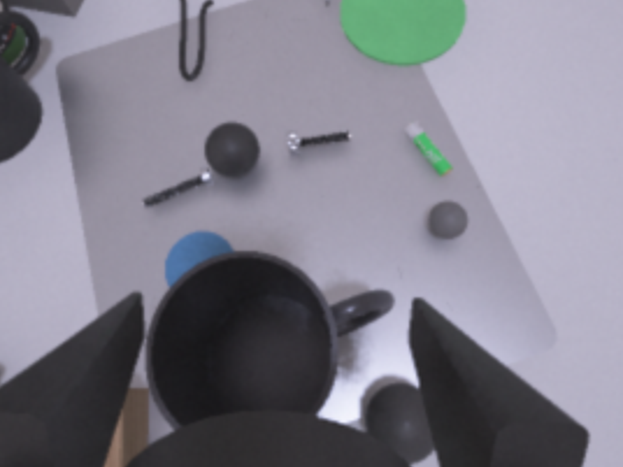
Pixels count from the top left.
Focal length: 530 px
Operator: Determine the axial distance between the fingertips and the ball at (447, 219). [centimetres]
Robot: about 17.8 cm
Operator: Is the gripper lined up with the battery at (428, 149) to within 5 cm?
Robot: no
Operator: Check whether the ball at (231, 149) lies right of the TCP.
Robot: no
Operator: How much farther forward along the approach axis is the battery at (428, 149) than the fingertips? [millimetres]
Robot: about 227 mm
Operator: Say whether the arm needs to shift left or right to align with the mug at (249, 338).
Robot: left
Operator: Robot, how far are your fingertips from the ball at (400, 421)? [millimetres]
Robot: about 167 mm
